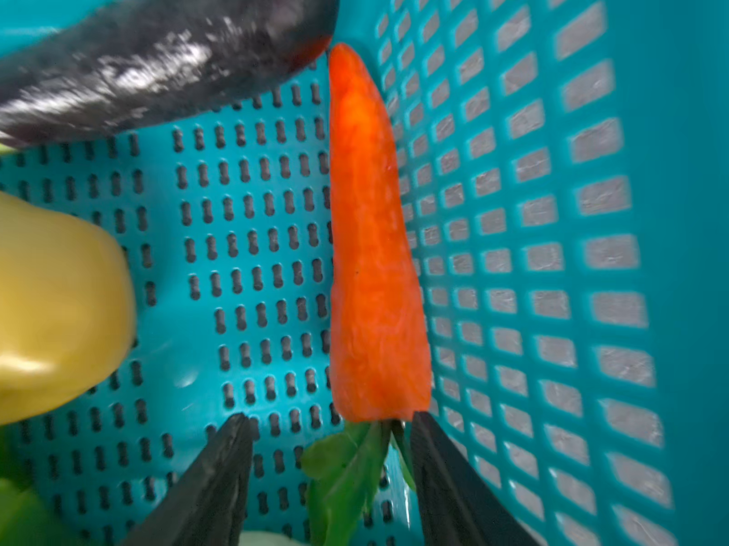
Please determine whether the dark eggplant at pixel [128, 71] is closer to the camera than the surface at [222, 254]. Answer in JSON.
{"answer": true}
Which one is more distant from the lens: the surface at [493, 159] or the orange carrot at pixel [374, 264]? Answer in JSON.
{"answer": "orange carrot at pixel [374, 264]"}
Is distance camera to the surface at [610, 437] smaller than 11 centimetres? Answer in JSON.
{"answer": true}
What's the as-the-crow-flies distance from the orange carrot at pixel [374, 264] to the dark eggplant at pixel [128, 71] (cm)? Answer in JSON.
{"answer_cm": 10.3}
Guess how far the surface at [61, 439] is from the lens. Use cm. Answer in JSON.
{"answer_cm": 11.5}
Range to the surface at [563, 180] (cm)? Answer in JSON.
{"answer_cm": 7.3}
